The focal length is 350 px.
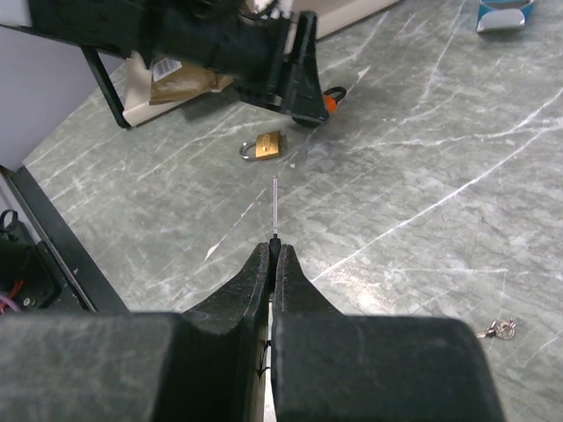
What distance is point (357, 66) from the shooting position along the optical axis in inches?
18.35

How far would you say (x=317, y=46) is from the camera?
51.7 cm

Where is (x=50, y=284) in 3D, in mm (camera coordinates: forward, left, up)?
(455, 315, -100)

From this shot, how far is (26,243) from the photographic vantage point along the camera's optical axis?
0.513 m

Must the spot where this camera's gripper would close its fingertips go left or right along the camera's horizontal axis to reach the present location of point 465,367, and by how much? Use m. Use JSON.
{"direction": "right", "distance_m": 0.021}

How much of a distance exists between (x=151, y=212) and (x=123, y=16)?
26.8 centimetres

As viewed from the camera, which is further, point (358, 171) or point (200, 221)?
point (200, 221)

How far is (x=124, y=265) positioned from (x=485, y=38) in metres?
0.529

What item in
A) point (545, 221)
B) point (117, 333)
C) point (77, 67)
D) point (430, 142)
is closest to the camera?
point (117, 333)

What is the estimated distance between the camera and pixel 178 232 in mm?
435

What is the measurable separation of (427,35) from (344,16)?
123mm

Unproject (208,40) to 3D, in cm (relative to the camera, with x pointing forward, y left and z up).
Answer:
(29.8, 6.9, 14.7)

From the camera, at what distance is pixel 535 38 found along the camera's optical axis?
39.0 cm

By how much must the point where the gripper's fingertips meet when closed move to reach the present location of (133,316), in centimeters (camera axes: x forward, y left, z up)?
(-11.5, 1.0, 0.8)

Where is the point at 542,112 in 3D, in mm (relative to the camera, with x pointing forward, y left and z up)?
(345, -256, 97)

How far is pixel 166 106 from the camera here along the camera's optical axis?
55.6cm

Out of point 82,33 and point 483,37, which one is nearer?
point 82,33

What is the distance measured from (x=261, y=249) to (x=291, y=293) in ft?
0.157

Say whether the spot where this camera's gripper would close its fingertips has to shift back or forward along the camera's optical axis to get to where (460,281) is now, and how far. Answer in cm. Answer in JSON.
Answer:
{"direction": "forward", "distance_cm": 14.8}

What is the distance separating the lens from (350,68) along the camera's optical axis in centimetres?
47.0

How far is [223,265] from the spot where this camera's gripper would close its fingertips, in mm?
253

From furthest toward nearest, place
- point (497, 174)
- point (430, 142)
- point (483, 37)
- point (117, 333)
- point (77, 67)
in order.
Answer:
point (77, 67) > point (483, 37) > point (430, 142) > point (497, 174) > point (117, 333)

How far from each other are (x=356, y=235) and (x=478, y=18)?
31.0cm

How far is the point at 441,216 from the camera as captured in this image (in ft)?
1.083

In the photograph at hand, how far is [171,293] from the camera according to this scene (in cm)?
39.5

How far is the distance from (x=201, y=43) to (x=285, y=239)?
0.206 m
